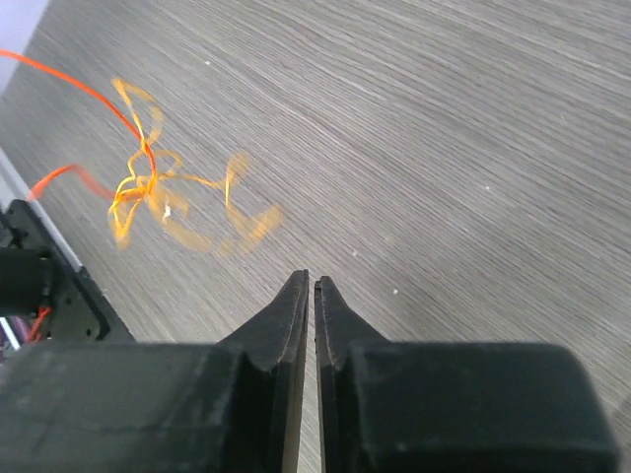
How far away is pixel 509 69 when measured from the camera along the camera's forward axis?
21.5 centimetres

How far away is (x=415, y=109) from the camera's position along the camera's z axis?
23.6cm

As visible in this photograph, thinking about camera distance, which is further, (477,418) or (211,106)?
(211,106)

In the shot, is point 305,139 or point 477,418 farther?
point 305,139

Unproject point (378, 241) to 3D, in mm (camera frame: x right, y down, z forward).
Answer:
(37, 4, 237)

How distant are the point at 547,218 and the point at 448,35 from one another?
0.124 meters

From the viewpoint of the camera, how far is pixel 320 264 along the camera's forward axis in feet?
0.827

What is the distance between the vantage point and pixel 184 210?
308 millimetres

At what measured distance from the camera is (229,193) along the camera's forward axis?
291 mm

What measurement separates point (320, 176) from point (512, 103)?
0.395 ft

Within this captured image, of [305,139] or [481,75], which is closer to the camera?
[481,75]

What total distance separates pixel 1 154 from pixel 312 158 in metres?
0.404

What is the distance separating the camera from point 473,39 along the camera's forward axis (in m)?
0.225

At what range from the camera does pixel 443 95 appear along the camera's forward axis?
0.230 meters

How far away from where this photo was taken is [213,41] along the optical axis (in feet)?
1.036

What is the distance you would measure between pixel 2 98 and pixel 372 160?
1.549 ft

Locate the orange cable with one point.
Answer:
(84, 89)

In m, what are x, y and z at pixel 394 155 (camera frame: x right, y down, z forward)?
(0.048, -0.050, 0.238)
